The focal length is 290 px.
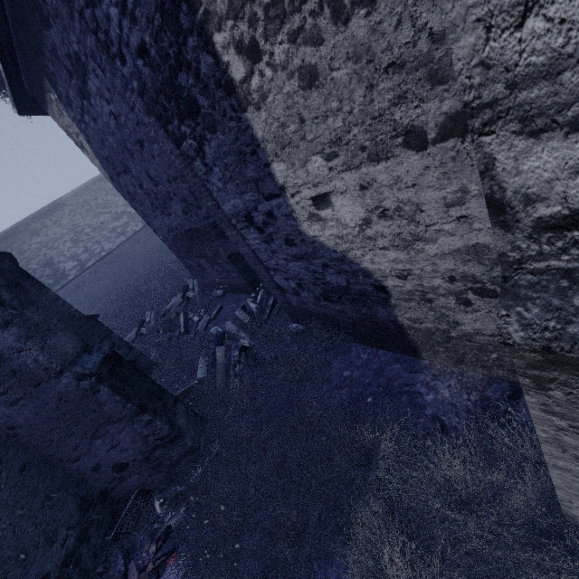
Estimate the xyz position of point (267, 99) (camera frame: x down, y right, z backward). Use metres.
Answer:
(-1.56, -0.18, -2.39)

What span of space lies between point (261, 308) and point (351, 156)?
5.05 m

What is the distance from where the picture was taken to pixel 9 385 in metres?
3.13

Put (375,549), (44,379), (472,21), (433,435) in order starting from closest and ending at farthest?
(472,21)
(375,549)
(433,435)
(44,379)

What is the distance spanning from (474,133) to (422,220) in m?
1.61

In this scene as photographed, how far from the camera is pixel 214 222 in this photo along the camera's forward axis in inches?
251

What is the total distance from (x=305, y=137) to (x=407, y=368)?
298 centimetres

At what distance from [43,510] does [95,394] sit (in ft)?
4.71

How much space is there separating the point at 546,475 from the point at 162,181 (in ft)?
24.2

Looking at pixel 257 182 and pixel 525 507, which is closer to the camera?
pixel 525 507

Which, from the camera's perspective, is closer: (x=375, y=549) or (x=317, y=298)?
(x=375, y=549)

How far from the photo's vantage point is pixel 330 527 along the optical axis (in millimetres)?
2727

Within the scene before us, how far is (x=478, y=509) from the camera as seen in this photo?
6.99 ft

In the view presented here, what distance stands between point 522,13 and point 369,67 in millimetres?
1416

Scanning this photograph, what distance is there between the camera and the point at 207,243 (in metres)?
7.50

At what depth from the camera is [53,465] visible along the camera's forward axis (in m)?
3.61

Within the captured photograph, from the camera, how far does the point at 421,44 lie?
1536mm

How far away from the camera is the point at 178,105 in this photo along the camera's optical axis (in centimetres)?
315

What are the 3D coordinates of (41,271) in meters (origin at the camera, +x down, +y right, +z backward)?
(-1.45, -20.35, -23.72)

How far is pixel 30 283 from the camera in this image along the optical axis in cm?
568

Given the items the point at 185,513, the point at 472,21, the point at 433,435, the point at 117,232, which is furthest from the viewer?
the point at 117,232

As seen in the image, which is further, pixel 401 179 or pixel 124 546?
pixel 124 546

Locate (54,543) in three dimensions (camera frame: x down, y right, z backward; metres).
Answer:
(2.93, -2.71, -3.34)
